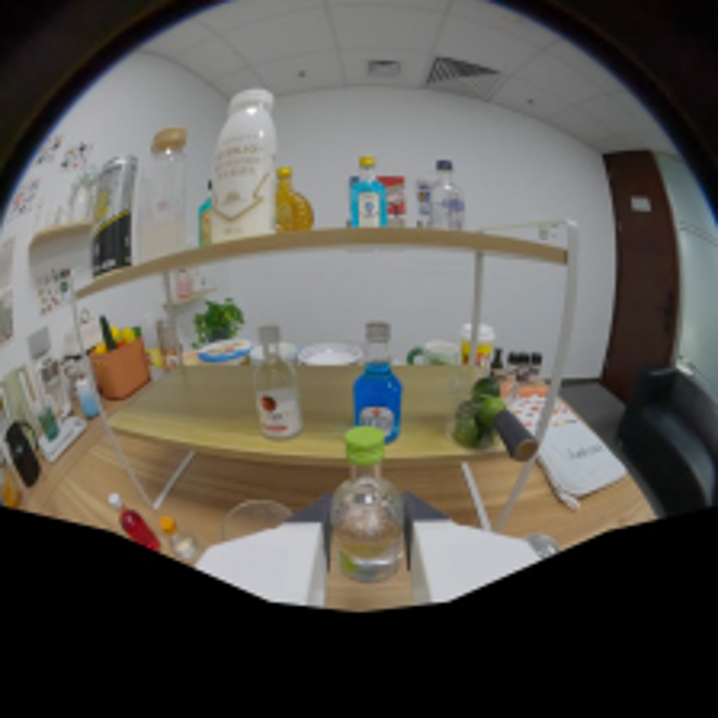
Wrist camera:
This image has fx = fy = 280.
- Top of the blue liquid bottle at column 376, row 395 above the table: 25.4 cm
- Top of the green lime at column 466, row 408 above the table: 19.8 cm
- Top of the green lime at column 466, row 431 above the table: 18.2 cm
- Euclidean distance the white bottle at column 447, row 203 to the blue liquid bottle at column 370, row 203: 7.9 cm
